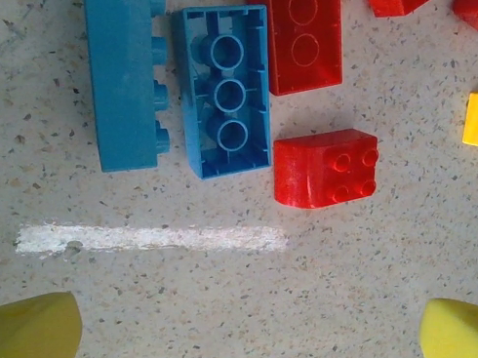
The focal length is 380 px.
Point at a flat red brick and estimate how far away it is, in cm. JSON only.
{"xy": [296, 27], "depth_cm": 14.9}
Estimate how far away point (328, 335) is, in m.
0.248
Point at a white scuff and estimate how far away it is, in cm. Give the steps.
Location: (151, 238)
Opposite edges: (15, 240), (284, 235)
Span in pixels = √((284 − 15)² + (240 − 235)²) = 269 px
Physical span ≈ 12.7 cm
Depth = focal length × physical span / span in pixels = 380 × 12.7 / 269 = 17.9 cm
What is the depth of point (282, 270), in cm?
21.5
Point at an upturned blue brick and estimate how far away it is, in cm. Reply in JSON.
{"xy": [222, 90], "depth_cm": 14.8}
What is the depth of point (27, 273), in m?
0.162
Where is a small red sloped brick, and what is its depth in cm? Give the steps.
Location: (328, 168)
Opposite edges: (274, 177), (375, 162)
Span in pixels = √((375 − 274)² + (177 − 162)²) = 102 px
Physical span ≈ 4.9 cm
Depth = focal length × physical span / span in pixels = 380 × 4.9 / 102 = 18.3 cm
